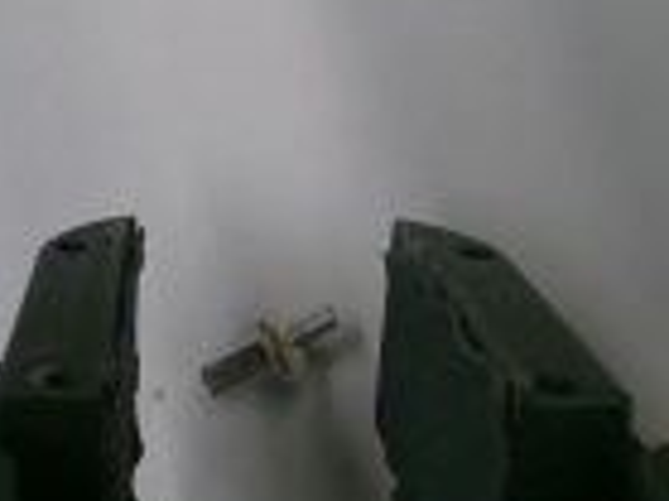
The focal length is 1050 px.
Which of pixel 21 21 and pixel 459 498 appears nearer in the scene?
pixel 459 498

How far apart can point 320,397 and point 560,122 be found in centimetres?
4.3

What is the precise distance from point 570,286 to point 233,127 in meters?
0.04

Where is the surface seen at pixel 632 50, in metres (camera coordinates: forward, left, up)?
(0.130, -0.034, 0.024)

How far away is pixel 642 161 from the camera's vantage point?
0.13m

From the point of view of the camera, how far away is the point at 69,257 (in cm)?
8.8

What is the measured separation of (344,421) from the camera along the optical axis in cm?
12.1

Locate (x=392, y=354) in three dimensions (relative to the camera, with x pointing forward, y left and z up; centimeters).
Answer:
(9.6, -0.5, -0.9)

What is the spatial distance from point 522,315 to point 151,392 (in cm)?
5.6

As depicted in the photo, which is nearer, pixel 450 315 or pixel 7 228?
pixel 450 315

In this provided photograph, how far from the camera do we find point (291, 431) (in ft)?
0.40

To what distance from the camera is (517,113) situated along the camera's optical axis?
0.424 feet

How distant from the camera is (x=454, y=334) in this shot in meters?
0.08

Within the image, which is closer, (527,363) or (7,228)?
(527,363)

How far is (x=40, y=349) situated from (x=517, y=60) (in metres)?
0.08

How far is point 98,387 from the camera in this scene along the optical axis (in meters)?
0.07

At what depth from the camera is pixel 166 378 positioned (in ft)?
0.41

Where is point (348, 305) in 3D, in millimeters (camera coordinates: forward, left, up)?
(125, -1, -6)

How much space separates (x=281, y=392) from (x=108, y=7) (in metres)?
0.06

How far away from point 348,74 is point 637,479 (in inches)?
2.87

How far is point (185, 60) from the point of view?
134mm
